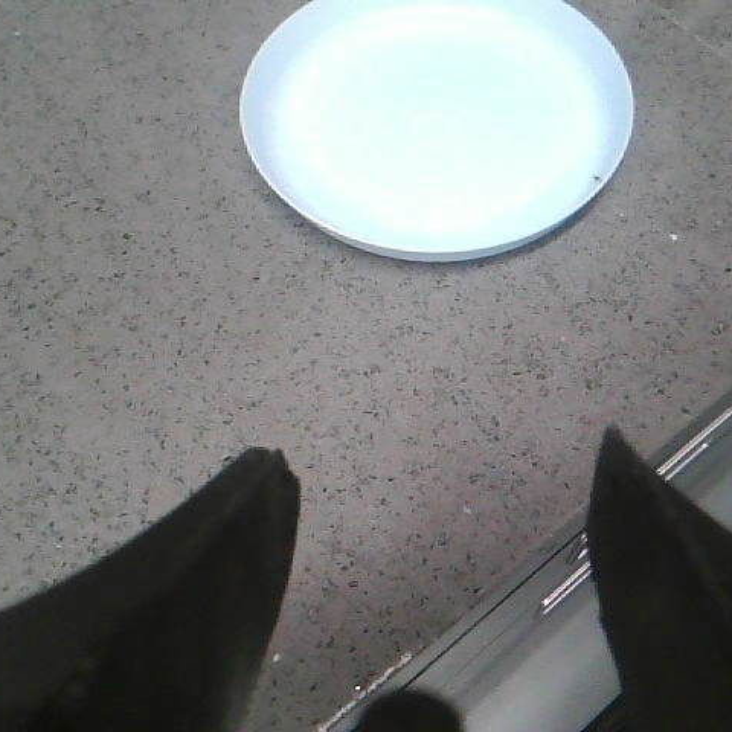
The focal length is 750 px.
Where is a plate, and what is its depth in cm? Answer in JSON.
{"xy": [436, 130], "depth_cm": 36.8}
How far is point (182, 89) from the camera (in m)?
0.386
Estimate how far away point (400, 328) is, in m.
0.315
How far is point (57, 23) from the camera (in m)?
0.411
